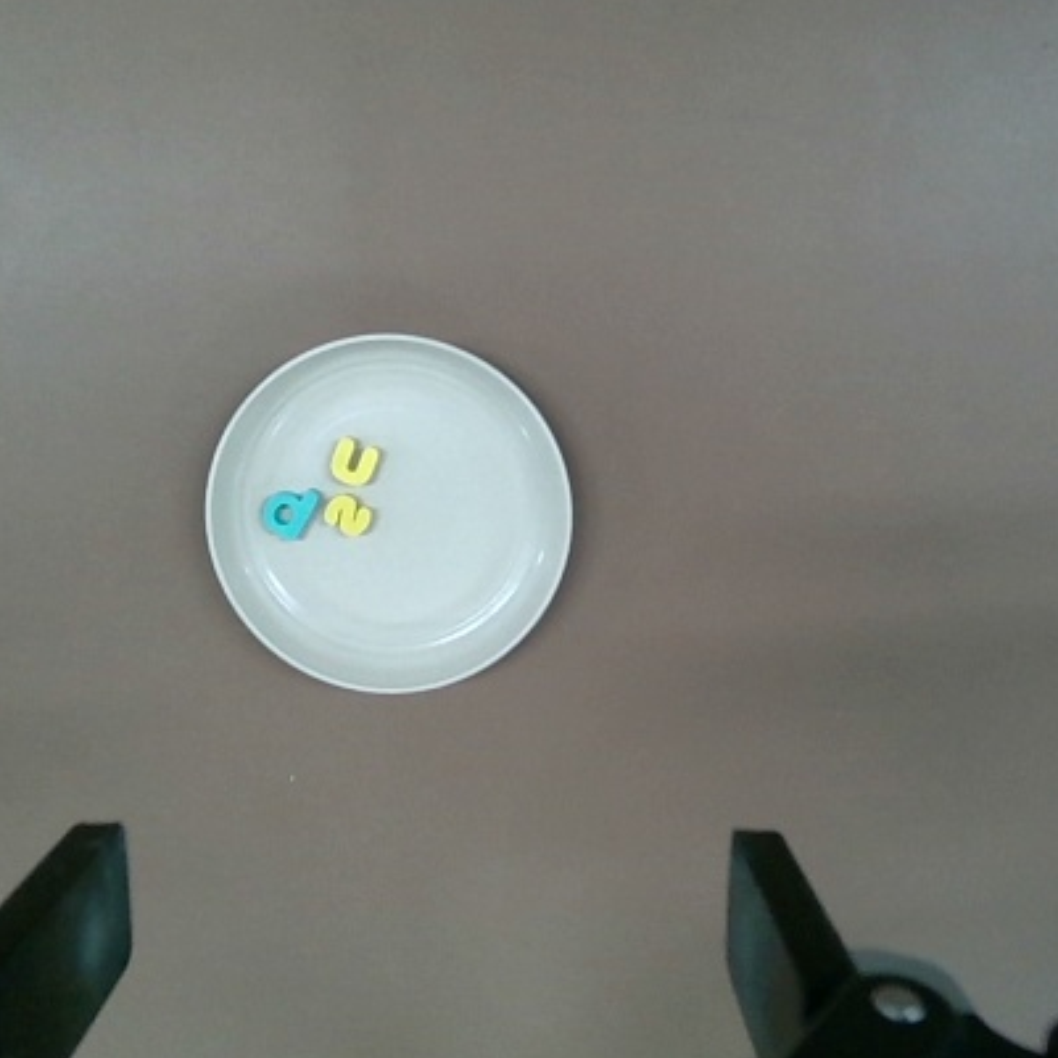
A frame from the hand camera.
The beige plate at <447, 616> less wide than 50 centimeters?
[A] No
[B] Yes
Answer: B
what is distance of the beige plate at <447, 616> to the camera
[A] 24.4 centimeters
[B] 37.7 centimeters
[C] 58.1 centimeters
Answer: C
